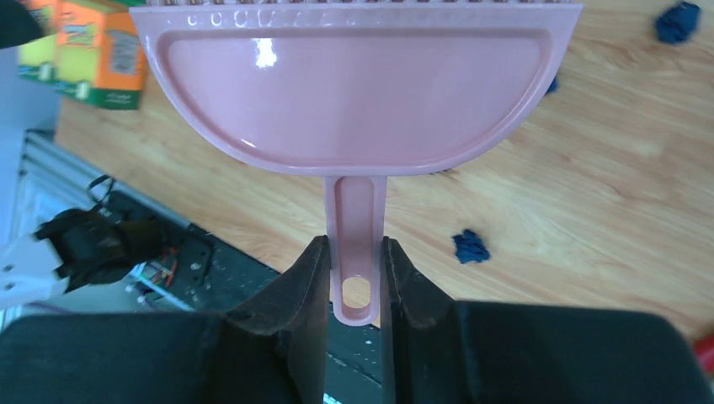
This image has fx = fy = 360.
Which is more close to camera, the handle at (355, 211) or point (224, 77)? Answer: Point (224, 77)
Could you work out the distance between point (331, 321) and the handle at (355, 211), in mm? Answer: 354 mm
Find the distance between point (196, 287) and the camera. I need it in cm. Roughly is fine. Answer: 52 cm
